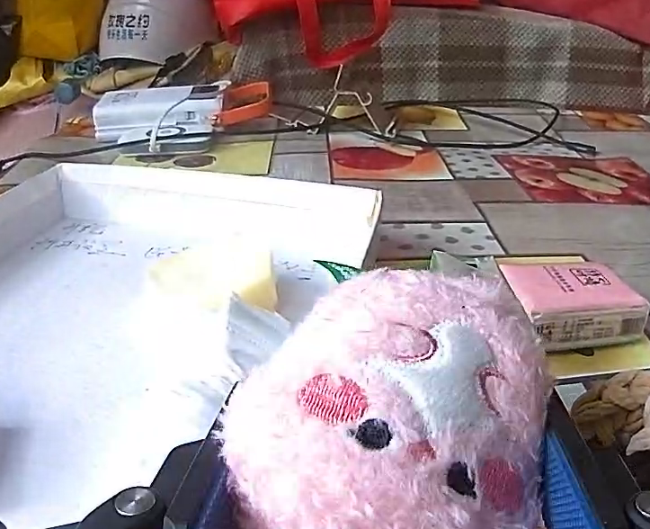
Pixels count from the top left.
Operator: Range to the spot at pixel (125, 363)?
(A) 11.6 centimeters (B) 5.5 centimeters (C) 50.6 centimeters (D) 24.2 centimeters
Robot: D
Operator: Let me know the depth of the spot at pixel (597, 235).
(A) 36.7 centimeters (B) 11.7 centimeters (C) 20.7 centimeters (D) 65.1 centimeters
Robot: A
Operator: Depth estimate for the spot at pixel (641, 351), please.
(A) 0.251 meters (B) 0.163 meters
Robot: A
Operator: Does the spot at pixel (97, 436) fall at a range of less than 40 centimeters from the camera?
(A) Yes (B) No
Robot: A
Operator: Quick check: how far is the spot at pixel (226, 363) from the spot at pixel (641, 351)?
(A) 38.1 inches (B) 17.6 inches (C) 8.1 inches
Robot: C
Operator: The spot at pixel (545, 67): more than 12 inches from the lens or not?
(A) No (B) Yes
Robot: B
